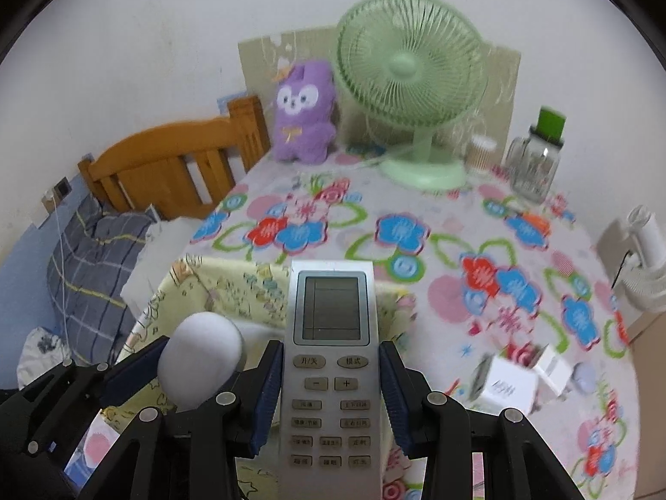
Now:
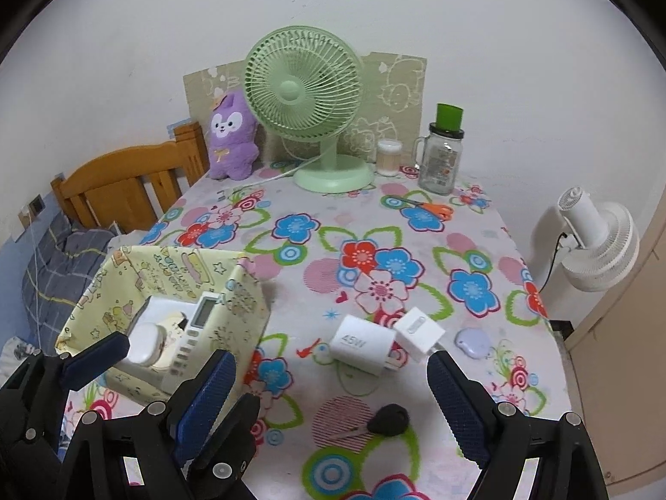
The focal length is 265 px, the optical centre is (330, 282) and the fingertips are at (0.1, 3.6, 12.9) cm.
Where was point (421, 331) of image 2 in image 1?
[555, 372]
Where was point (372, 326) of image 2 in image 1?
[517, 369]
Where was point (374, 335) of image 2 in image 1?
[520, 380]
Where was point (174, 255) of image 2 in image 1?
[280, 277]
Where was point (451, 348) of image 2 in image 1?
[572, 386]
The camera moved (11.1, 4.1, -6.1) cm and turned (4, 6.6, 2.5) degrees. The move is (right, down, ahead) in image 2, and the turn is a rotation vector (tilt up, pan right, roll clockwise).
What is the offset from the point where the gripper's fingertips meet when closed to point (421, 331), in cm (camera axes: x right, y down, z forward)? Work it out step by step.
Same point in image 1: (555, 372)
Lens distortion: too large to triangulate
Estimated depth ≈ 25.7 cm
Right of the camera ≈ 9.3 cm
Down from the camera ≈ 5.0 cm
From the fingertips = (right, down, depth) − fingertips = (9.3, 5.0, 25.7) − (0.1, 3.6, 12.9) = (9.2, 1.4, 12.8) cm
Is that point where the fingertips would close? no
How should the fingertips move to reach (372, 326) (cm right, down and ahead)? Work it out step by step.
Same point in image 1: (517, 369)
Lens distortion: too large to triangulate
Estimated depth ≈ 26.1 cm
Right of the camera ≈ 4.3 cm
Down from the camera ≈ 4.4 cm
From the fingertips = (right, down, depth) − fingertips = (4.3, 4.4, 26.1) − (0.1, 3.6, 12.9) = (4.2, 0.8, 13.2) cm
Is that point where the fingertips would close? no
